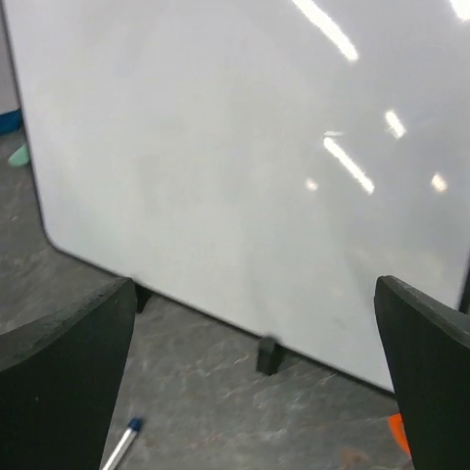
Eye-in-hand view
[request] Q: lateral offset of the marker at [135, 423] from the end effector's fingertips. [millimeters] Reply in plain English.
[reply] The sideways correction needed to align the end effector with the marker at [135, 423] is 104 millimeters left.
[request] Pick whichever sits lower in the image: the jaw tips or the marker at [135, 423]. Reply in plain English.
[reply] In the image, the marker at [135, 423] appears lower than the jaw tips.
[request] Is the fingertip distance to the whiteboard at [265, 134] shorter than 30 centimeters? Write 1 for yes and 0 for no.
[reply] 1
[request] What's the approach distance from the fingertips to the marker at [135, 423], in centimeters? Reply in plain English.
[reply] Moving straight along its axis, the tool tip reaches the level of the marker at [135, 423] after 2.2 centimeters.
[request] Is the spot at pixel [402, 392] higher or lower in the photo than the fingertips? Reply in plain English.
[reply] In the photo, the spot at pixel [402, 392] appears lower than the fingertips.
